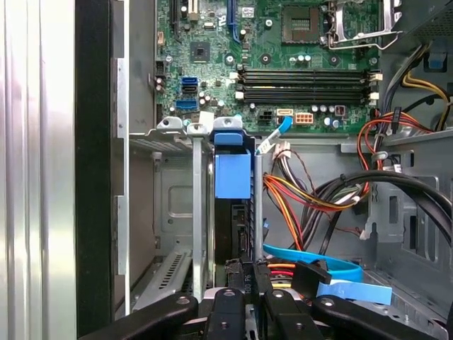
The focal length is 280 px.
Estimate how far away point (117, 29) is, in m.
0.153
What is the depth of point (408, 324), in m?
0.198
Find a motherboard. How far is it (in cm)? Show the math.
Position in the image: (255, 60)
Endpoints: (156, 66), (378, 66)
Apparent span = 378 - 156 = 222 px
Physical span: about 24.2 cm
Depth = focal length * physical span / apparent span = 280 * 24.2 / 222 = 30.5 cm
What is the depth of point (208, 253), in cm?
17.3
